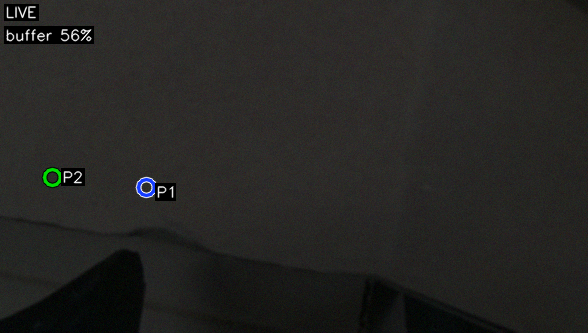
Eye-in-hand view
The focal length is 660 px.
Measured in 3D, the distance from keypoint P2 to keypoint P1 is 0.5 inches.
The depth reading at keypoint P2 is 3.1 inches.
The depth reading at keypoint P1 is 3.0 inches.
